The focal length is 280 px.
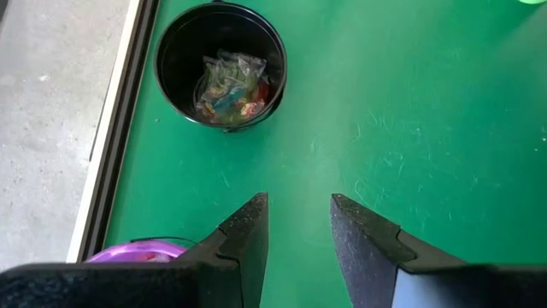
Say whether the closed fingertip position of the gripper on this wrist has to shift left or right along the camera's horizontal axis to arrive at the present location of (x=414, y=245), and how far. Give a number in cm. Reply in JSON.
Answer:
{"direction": "right", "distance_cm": 2.3}

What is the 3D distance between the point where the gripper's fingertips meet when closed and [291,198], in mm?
299

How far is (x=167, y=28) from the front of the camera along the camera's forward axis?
305 mm

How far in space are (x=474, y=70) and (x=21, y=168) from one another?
5.233 ft

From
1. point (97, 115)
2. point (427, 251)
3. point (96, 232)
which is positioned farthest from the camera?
point (97, 115)

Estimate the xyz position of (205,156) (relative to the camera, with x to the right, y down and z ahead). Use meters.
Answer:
(-0.103, -0.001, 0.406)

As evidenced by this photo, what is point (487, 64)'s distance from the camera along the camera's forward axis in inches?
17.86

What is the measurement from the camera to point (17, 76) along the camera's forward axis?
1.22 metres

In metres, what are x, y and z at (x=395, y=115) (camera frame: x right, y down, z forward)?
(0.186, -0.064, 0.432)

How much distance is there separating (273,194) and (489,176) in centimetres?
33.9

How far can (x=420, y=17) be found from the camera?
0.46 m

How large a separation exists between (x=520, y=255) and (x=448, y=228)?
0.390 feet

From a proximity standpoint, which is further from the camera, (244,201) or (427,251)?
(244,201)

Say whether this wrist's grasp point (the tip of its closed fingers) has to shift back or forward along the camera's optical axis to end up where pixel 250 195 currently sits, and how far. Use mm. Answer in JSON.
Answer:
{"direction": "forward", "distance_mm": 293}

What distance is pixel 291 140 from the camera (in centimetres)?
41.7

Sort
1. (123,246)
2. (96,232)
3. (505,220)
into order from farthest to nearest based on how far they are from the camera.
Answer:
(505,220)
(96,232)
(123,246)

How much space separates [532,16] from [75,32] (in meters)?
1.60

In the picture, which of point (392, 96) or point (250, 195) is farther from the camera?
point (392, 96)

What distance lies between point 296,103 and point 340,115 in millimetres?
71

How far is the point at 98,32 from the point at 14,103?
475mm

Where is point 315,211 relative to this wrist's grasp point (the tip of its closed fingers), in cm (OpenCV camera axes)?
(4.8, 6.1, 29.5)

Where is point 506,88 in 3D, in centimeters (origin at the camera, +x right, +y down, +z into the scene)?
(37.9, -11.2, 45.0)

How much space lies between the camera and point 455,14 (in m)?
0.46

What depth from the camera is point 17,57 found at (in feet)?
4.03

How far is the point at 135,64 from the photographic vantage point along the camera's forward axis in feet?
1.33

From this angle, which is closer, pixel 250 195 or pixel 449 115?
pixel 250 195

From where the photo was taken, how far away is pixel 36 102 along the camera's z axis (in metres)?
1.21
